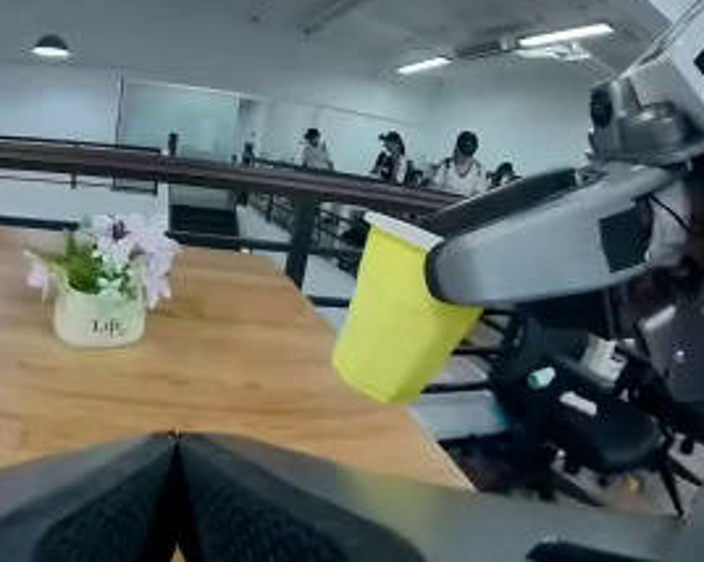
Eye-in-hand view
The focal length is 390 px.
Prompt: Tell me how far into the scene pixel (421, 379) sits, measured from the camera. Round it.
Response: 19 cm

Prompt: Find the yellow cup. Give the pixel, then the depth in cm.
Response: (395, 313), 18 cm

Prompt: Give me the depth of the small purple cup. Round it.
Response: small purple cup not visible

